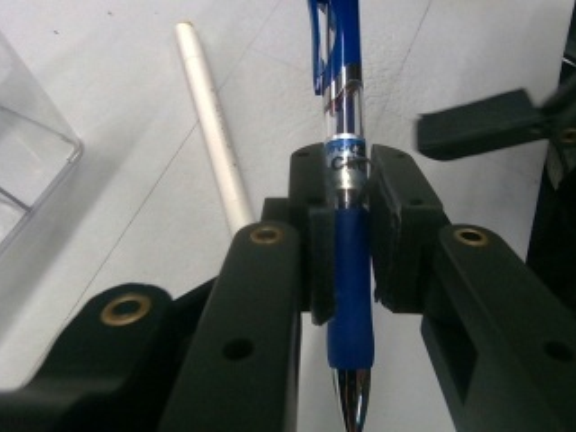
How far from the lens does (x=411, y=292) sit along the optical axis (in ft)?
0.26

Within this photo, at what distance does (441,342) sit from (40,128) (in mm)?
186

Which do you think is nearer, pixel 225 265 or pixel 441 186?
pixel 225 265

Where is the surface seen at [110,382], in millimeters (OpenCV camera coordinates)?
(-22, 21, 50)

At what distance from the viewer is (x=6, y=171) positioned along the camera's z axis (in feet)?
0.66

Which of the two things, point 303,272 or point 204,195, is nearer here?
point 303,272

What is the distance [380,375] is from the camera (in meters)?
0.18

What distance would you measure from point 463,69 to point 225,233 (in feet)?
0.63

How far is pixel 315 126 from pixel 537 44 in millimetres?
183

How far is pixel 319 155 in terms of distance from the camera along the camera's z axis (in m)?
0.10

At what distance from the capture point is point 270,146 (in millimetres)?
219

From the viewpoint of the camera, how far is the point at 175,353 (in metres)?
0.07

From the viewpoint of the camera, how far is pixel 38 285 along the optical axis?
18.3cm

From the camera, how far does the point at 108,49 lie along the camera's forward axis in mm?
232

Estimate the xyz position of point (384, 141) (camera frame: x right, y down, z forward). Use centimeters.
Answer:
(5.7, -4.4, 22.7)

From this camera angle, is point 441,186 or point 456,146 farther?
point 441,186

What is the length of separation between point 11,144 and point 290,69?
14.8 centimetres

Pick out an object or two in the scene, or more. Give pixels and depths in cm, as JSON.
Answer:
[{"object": "blue pen", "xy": [346, 180], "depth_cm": 9.3}]
